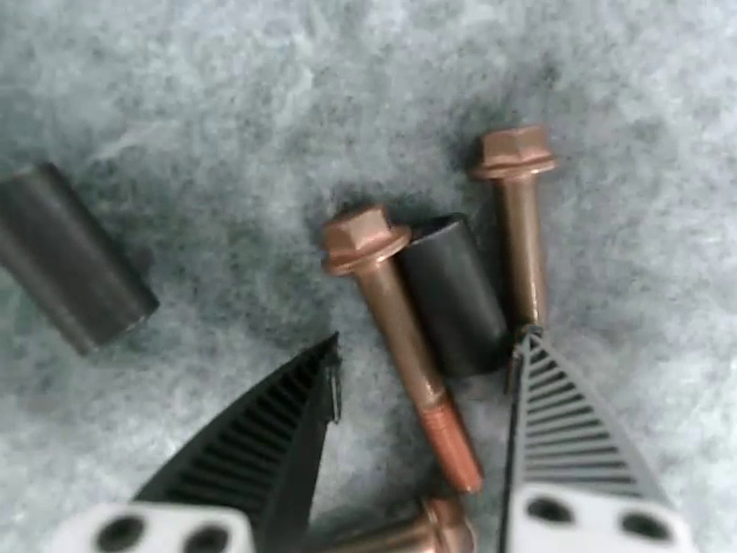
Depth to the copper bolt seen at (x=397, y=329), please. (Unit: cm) 11.8
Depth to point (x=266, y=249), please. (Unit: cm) 11.7
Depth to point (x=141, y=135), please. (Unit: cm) 11.1
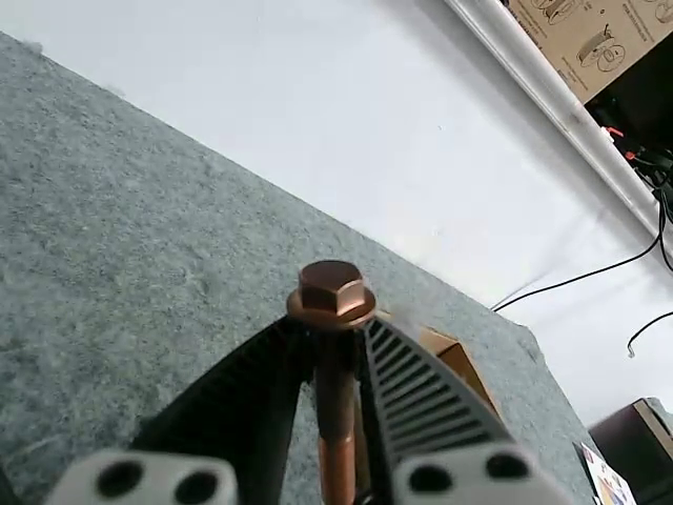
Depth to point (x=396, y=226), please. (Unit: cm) 57.3
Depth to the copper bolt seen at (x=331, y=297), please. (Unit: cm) 10.7
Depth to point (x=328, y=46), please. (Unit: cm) 40.9
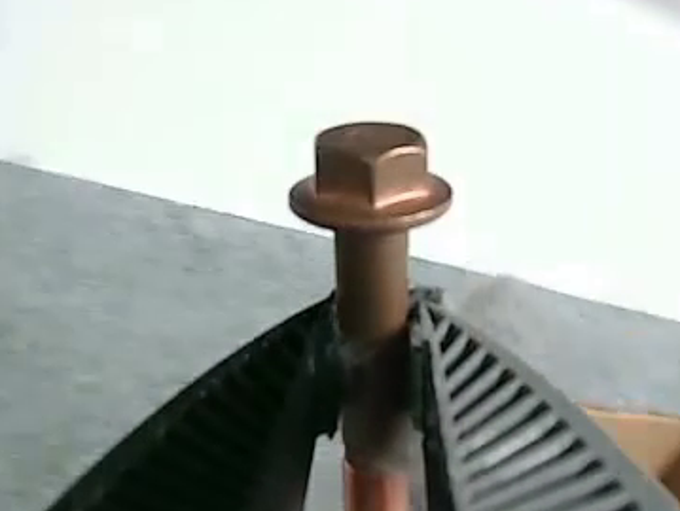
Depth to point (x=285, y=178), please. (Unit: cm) 48.9
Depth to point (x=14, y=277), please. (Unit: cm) 36.0
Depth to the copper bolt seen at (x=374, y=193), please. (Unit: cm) 10.4
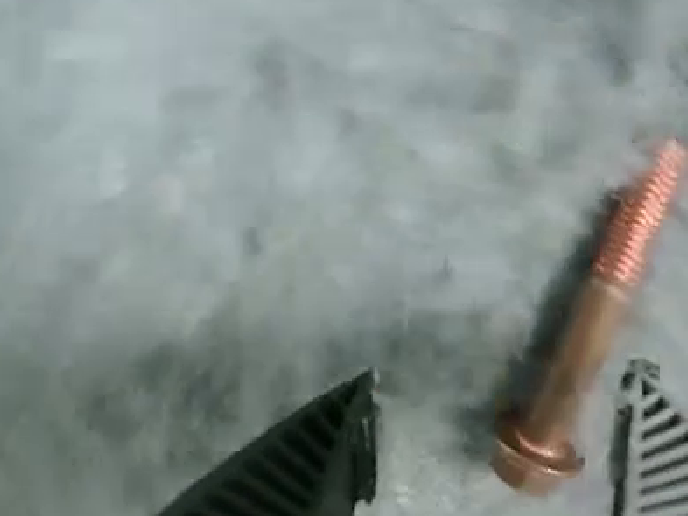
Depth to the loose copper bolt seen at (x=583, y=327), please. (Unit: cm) 14.7
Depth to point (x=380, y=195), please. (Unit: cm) 15.0
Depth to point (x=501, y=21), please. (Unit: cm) 13.5
